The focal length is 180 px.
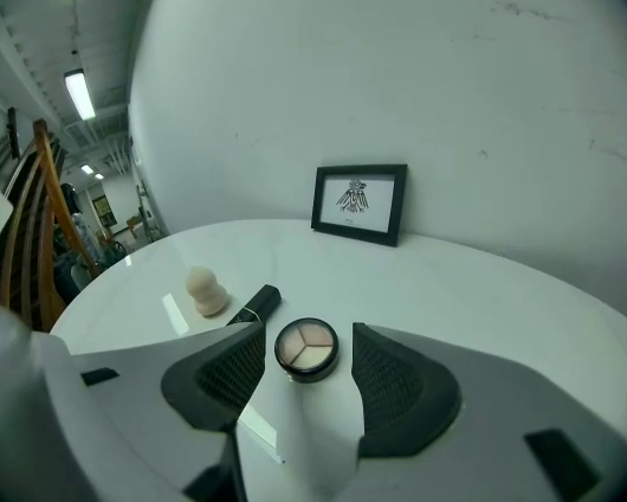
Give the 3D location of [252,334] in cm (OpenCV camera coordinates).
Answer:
(-3.5, 4.9, 9.6)

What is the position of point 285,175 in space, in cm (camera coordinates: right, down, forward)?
(-6.0, -16.3, 36.6)

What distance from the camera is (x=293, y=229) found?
352mm

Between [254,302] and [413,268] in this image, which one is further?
[413,268]

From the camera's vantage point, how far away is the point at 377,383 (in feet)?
0.28

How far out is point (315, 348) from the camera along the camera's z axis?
127mm

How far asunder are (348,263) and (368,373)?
6.01 inches

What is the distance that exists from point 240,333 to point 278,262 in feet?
0.56

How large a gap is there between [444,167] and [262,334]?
0.27m

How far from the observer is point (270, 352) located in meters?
0.14

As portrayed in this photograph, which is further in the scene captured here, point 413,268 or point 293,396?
point 413,268

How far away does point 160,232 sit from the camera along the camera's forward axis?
9.292 feet

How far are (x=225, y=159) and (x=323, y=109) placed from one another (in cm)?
37.0

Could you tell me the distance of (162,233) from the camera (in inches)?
112.19

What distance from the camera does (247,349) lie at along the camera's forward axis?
0.09 metres

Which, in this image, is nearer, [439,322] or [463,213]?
[439,322]

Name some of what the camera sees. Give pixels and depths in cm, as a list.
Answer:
- compact (306, 347): 12.9 cm

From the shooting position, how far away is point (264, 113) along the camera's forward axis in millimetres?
310
